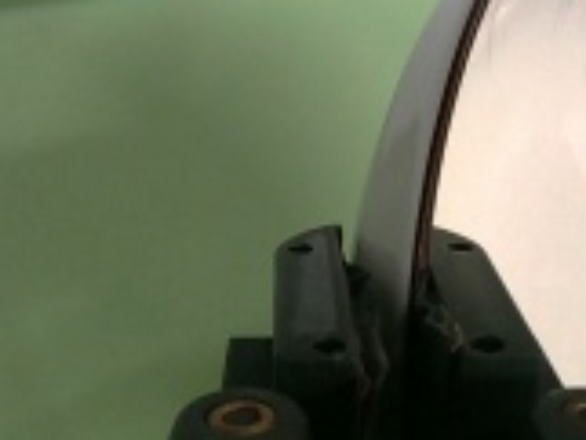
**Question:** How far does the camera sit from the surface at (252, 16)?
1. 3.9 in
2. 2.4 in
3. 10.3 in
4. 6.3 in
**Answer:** 3

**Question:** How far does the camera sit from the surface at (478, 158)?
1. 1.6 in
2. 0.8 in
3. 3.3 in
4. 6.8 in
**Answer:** 4

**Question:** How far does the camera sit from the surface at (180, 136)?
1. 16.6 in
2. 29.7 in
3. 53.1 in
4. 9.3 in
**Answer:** 4

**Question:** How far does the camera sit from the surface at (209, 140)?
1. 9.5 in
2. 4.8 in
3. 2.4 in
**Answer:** 1

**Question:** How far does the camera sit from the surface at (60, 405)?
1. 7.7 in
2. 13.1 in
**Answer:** 1

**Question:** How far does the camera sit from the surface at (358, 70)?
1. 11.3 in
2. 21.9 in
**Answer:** 1

